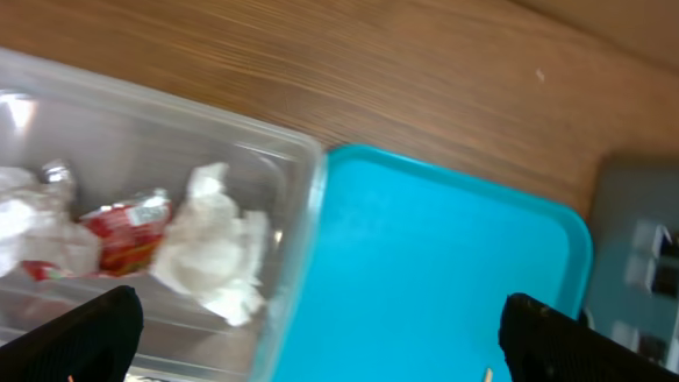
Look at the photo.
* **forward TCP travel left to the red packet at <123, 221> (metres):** 0.208
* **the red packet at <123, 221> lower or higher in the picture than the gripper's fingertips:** higher
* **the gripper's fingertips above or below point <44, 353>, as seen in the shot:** above
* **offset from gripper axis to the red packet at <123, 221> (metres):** 0.175 left; 0.113 down
